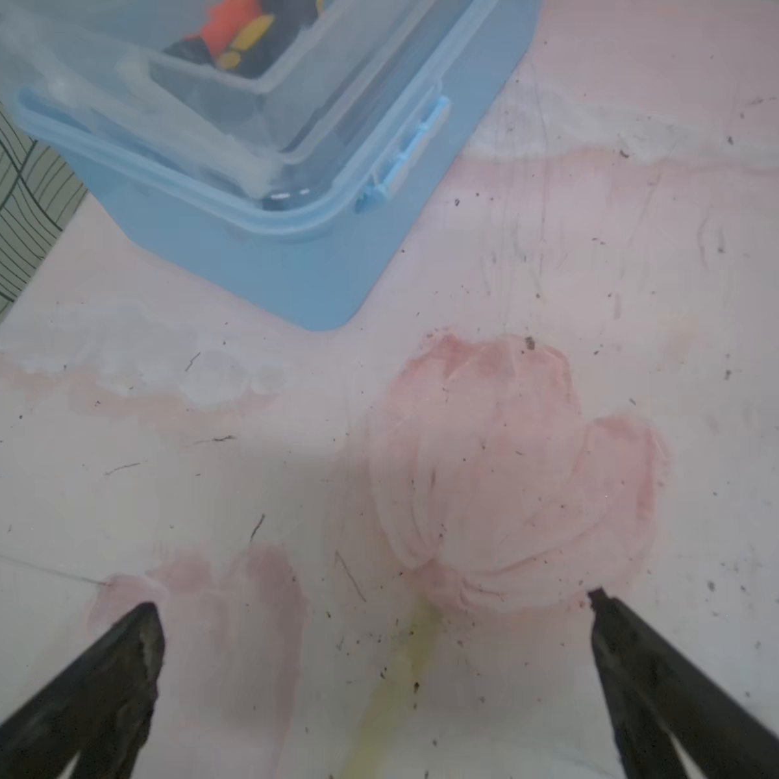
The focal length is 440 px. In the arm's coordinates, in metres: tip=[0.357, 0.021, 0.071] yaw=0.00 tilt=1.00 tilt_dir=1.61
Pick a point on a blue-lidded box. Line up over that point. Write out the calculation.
Blue-lidded box: pixel (291, 222)
Spot straight below the gripper: (391, 635)
Gap right in the picture ≈ -0.025 m
Gap up in the picture ≈ 0.103 m
Picture right, in the arm's axes = (cos(yaw), sin(yaw)) = (cos(0.00), sin(0.00)) = (1.000, 0.000)
Picture up, in the arm's axes = (-sin(yaw), cos(yaw)) = (0.000, 1.000)
Move = gap right × picture right + gap up × picture up = -0.025 × (1.000, 0.000) + 0.103 × (0.000, 1.000) = (-0.025, 0.103) m
New position = tip + move = (0.357, 0.021) + (-0.025, 0.103) = (0.332, 0.124) m
Distance to move = √((-0.025)² + 0.103²) = 0.106 m
Lined up before moving (within 0.02 m)? 0.106 ≥ 0.02, so no
